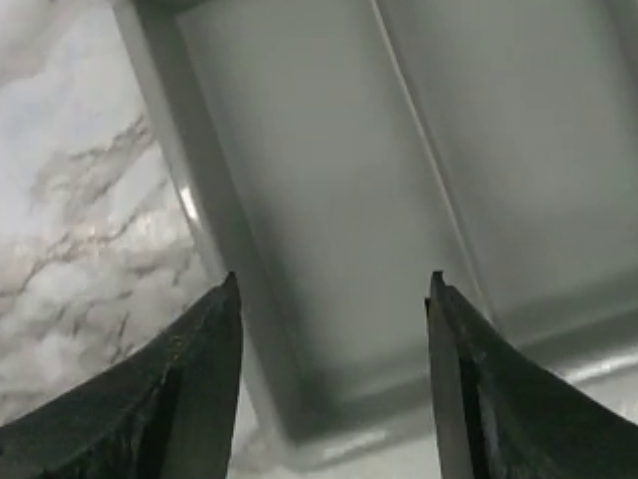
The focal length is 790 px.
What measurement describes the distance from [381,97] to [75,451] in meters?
0.188

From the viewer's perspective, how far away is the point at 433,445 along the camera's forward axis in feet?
0.840

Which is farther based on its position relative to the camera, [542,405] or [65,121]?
[65,121]

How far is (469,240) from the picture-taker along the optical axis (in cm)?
24.8

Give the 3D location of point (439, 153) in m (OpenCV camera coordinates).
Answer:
(0.038, -0.027, 0.248)

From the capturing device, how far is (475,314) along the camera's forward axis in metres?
0.127

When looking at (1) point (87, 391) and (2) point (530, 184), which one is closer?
(1) point (87, 391)

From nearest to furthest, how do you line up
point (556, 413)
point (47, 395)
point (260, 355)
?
point (556, 413)
point (260, 355)
point (47, 395)

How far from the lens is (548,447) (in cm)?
7.4

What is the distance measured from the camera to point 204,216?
229mm

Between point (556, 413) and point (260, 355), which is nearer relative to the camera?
point (556, 413)

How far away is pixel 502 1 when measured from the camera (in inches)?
9.44

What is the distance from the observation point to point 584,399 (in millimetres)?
91

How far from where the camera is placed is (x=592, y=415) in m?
0.086

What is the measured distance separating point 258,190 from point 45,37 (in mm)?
91

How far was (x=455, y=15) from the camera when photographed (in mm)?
243

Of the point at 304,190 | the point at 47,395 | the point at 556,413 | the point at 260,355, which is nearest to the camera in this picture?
the point at 556,413

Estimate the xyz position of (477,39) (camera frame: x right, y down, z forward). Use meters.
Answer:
(0.050, -0.063, 0.242)

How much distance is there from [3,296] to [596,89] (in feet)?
0.691

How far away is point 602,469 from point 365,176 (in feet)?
0.628

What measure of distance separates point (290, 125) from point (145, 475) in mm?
180

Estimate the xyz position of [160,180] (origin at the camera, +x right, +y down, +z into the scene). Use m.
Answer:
(-0.053, -0.020, 0.267)

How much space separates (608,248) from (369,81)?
0.299 ft
